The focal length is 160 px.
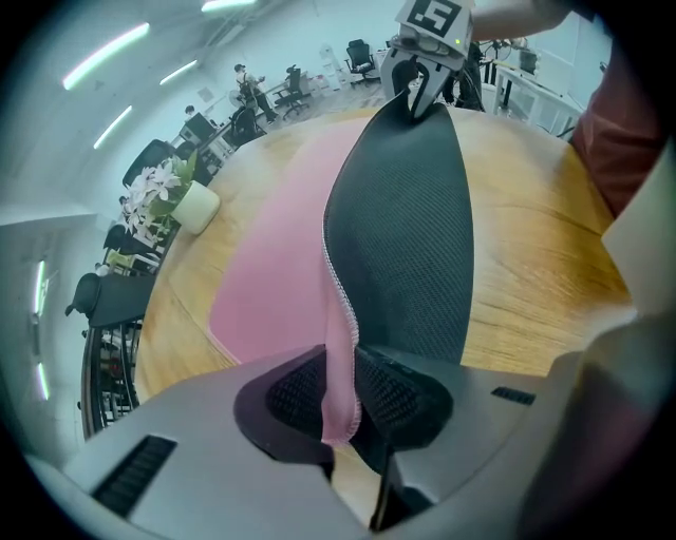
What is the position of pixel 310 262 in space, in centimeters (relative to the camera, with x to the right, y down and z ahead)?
(-2.9, -0.4, 16.0)

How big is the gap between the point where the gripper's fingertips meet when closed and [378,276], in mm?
53

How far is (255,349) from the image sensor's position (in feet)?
0.474

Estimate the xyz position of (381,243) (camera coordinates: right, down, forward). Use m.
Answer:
(0.036, -0.019, 0.130)

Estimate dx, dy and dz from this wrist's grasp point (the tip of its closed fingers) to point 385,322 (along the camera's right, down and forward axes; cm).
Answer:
(2.7, -1.1, 0.4)

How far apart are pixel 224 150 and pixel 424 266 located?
315.0 centimetres

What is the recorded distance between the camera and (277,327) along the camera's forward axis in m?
0.146

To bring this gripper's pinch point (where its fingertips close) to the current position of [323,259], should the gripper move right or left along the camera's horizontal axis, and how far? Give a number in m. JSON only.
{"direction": "left", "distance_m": 0.022}

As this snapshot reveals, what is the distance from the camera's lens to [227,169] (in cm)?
40.7

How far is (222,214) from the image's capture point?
0.922 feet

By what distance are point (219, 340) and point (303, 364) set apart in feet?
0.550

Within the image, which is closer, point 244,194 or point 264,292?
point 264,292

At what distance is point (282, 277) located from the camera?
16.4 centimetres

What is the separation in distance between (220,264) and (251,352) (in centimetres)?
15.4

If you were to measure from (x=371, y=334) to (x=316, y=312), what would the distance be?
0.171 ft

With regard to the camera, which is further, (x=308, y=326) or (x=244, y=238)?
(x=244, y=238)

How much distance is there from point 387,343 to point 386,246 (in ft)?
0.252

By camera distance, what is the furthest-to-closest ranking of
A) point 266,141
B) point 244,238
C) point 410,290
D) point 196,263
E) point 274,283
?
point 266,141, point 196,263, point 244,238, point 274,283, point 410,290

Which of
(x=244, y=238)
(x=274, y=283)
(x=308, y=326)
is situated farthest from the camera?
(x=244, y=238)

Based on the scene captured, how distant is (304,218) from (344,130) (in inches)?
8.57

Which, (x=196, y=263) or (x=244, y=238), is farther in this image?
(x=196, y=263)

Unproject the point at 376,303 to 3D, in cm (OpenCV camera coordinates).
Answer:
(2.9, 2.8, 11.8)

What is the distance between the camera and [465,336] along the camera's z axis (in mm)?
91

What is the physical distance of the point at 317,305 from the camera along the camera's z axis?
5.51 inches

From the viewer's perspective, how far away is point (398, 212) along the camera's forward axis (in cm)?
13.5

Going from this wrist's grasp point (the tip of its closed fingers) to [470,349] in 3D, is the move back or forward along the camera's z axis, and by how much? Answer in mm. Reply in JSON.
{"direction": "back", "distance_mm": 21}

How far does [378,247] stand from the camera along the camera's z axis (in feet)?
0.425
